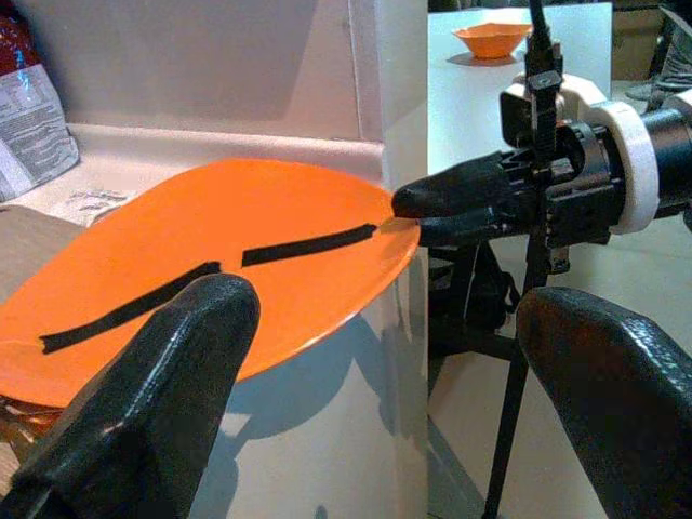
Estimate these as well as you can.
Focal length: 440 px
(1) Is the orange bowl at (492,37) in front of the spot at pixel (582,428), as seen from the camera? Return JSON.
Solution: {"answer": false}
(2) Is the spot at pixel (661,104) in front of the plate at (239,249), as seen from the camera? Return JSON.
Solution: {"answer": true}
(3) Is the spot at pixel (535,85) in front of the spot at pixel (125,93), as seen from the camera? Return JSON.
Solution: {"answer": true}
